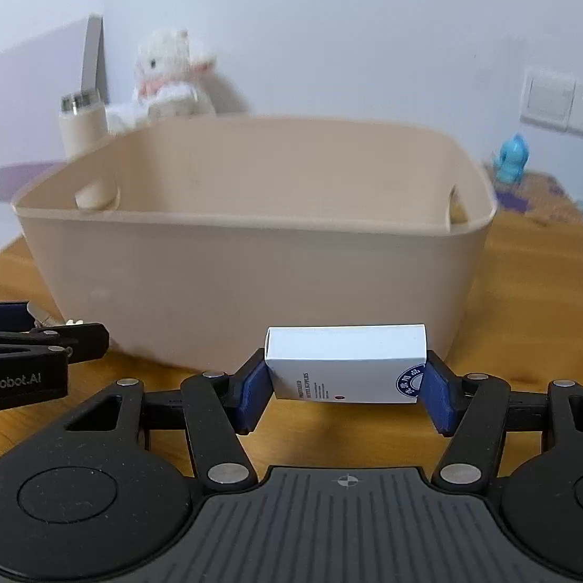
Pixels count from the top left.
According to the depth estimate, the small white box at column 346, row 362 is 5 inches from the camera.
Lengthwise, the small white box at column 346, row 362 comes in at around 2 inches.
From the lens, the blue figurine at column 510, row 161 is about 21 inches away.
